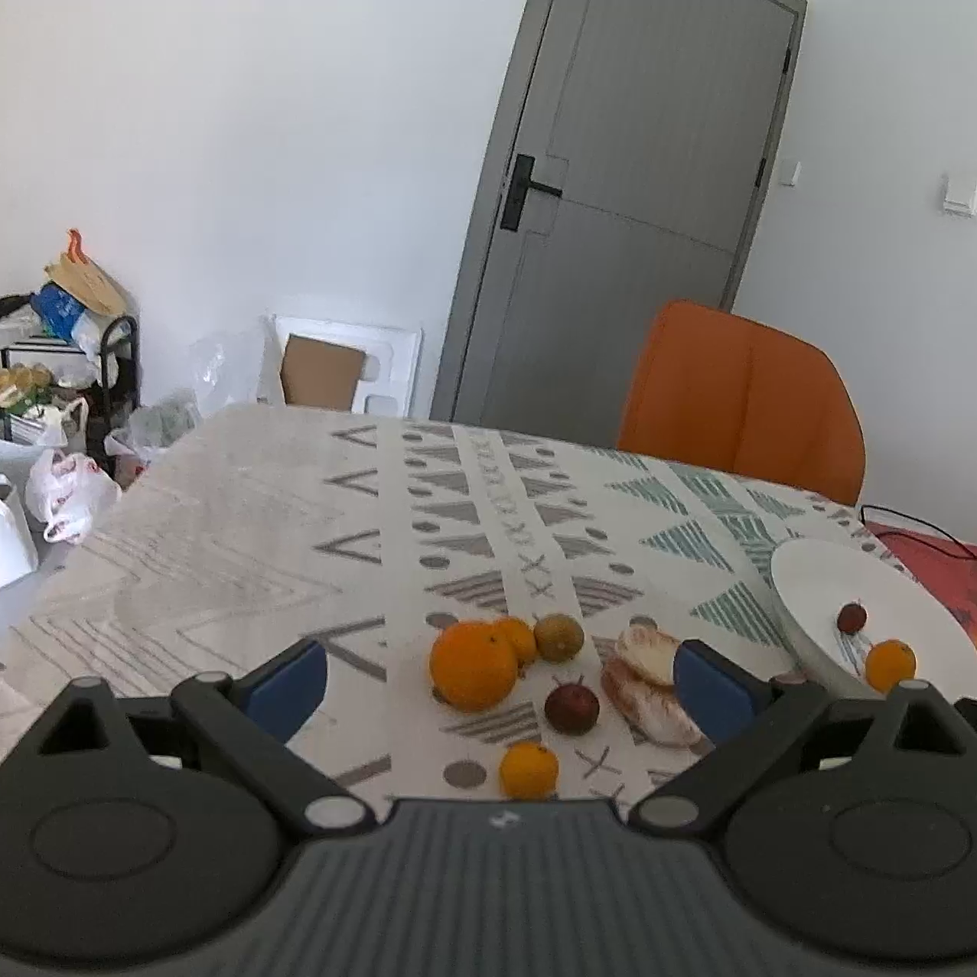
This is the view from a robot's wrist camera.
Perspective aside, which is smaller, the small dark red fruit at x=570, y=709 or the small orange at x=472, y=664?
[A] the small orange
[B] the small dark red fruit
B

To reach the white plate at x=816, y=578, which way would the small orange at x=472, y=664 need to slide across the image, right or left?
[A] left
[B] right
B

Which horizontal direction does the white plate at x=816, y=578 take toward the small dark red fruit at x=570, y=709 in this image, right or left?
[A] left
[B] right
A

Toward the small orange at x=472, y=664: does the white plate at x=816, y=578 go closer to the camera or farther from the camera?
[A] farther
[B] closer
B

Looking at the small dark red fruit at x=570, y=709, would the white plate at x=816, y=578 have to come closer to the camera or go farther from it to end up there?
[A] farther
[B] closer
B

